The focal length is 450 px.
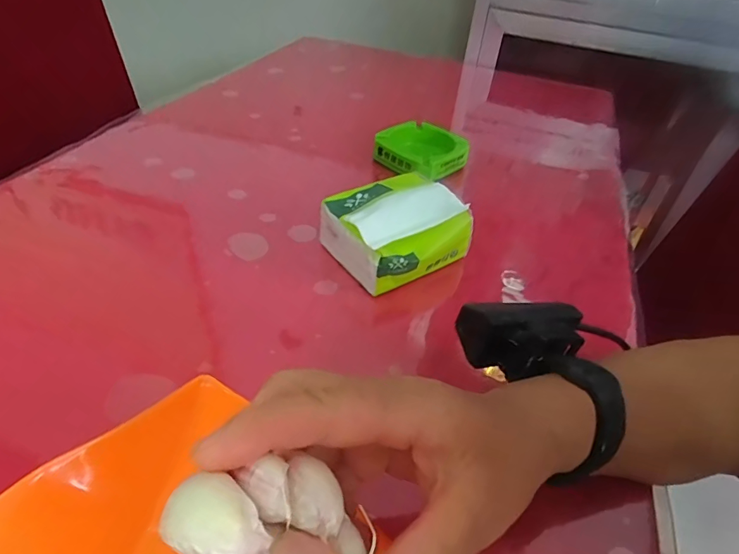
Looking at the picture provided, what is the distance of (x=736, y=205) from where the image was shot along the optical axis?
0.64 metres

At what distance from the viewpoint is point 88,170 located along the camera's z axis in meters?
0.48

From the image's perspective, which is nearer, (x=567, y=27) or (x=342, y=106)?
(x=567, y=27)

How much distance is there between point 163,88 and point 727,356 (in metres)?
1.76

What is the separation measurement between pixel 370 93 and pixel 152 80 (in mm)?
1019

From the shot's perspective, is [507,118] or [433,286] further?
[507,118]

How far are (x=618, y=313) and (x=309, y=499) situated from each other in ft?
1.25

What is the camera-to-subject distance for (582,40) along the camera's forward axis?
0.80 meters

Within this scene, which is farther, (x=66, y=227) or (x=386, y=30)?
(x=386, y=30)

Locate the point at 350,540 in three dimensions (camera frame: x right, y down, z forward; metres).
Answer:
(-0.006, 0.078, 0.134)

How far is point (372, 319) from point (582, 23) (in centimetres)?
69.9

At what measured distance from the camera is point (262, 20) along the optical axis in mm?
1290

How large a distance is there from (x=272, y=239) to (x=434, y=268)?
5.87 inches

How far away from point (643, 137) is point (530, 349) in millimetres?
944

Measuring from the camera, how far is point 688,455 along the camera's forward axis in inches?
9.86

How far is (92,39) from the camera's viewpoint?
0.81 metres

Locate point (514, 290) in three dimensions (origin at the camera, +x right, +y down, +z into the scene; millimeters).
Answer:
(135, 13, 420)

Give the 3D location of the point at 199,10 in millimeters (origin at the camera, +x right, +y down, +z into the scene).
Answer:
(-499, -784, 1330)

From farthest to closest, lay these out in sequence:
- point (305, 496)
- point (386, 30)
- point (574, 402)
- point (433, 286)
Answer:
point (386, 30)
point (433, 286)
point (574, 402)
point (305, 496)

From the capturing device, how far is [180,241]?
1.318 feet

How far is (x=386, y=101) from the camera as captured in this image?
0.94 m

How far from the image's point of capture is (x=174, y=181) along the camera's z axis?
467mm

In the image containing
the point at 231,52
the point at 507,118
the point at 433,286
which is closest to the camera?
the point at 433,286
